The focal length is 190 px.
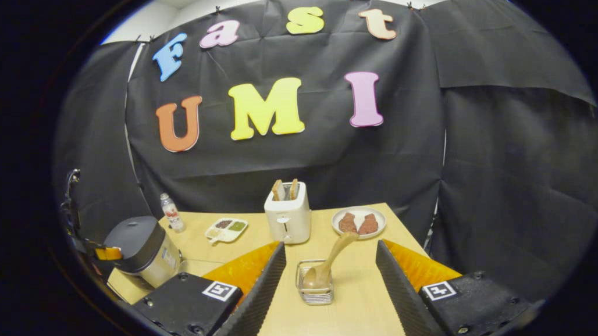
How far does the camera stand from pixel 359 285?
35.8 cm

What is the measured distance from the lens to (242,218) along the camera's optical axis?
785 mm

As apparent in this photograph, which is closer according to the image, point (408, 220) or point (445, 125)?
point (445, 125)

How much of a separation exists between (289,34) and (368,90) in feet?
1.85

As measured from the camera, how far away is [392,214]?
0.64 m

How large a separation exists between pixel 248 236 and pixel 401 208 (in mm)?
796

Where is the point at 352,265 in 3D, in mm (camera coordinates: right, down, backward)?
(136, 306, -437)

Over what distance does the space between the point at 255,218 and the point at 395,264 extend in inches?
29.76

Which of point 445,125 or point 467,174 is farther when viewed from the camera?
point 445,125

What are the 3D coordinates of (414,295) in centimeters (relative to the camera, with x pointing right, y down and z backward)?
(5.1, 6.9, -5.5)

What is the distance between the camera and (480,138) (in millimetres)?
519

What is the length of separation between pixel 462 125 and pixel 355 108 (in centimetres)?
55.3

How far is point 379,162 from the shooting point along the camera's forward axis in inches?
33.88

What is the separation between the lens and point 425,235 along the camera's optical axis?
0.91 meters

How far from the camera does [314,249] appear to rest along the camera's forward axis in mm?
538

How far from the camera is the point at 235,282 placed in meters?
0.08
